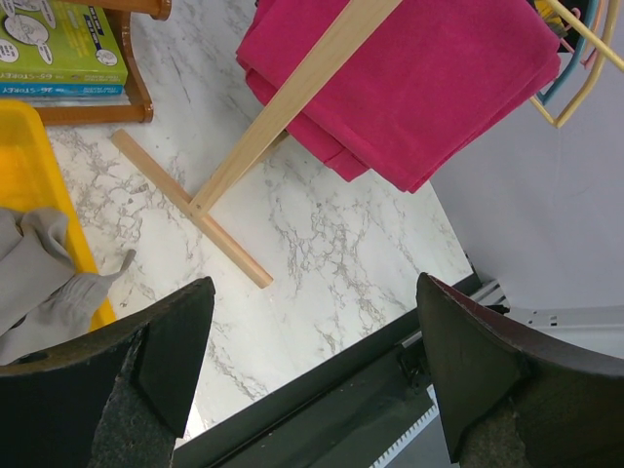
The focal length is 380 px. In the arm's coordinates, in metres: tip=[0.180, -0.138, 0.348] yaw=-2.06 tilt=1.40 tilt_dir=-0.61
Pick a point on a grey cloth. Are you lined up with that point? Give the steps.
Grey cloth: at (53, 301)
Going straight down, the gripper lands at: (134, 377)
Gap right in the image: about -0.089 m
Gap up in the image: about 0.044 m
Image right, in the arm's axes = (cos(yaw), sin(yaw)) = (cos(-2.06), sin(-2.06)) = (-0.470, -0.883)
Image up, in the arm's axes = (-sin(yaw), cos(yaw)) = (0.883, -0.470)
Move = gap right * image right + gap up * image up = -0.089 * (-0.470, -0.883) + 0.044 * (0.883, -0.470) = (0.081, 0.058) m
New position = tip + move = (0.180, -0.138) + (0.081, 0.058) = (0.261, -0.080) m
Distance to move = sqrt(0.081^2 + 0.058^2) = 0.100 m
Lined up (within 0.02 m)? 0.100 >= 0.02, so no
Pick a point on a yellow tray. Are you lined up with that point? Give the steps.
Yellow tray: at (31, 179)
Going straight down, the gripper lands at: (134, 377)
Gap right in the image: about -0.145 m
Gap up in the image: about 0.189 m
Image right, in the arm's axes = (cos(yaw), sin(yaw)) = (cos(-2.06), sin(-2.06)) = (-0.470, -0.883)
Image up, in the arm's axes = (-sin(yaw), cos(yaw)) = (0.883, -0.470)
Move = gap right * image right + gap up * image up = -0.145 * (-0.470, -0.883) + 0.189 * (0.883, -0.470) = (0.235, 0.039) m
New position = tip + move = (0.180, -0.138) + (0.235, 0.039) = (0.415, -0.099) m
Distance to move = sqrt(0.235^2 + 0.039^2) = 0.238 m
Lined up (within 0.02 m)? 0.238 >= 0.02, so no
